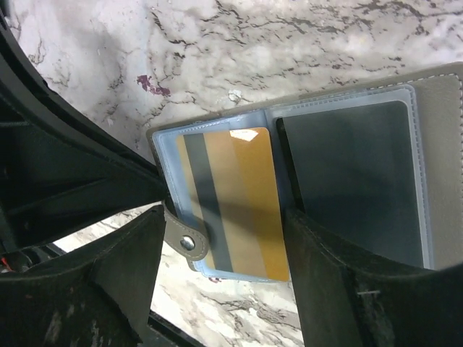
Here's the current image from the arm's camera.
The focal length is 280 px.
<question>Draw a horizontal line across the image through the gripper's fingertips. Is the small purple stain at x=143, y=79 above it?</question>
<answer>Yes.</answer>
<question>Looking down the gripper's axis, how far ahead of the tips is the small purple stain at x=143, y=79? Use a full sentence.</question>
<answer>The small purple stain at x=143, y=79 lies ahead of the gripper tips, along the gripper axis, by 0.071 m.</answer>
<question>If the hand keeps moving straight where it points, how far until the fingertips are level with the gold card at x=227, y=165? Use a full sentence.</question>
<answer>To be level with the gold card, the gripper must still advance 0.016 m.</answer>
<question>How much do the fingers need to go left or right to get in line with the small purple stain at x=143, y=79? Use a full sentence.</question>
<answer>For the fingers to line up with the small purple stain at x=143, y=79, the hand should shift 0.047 m to the left.</answer>
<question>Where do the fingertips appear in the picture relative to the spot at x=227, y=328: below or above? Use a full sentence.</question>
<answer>In the picture, the fingertips are above the spot at x=227, y=328.</answer>
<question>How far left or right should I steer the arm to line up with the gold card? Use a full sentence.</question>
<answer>The left/right displacement of the gold card relative to the tool tip is 0.003 m to the right.</answer>
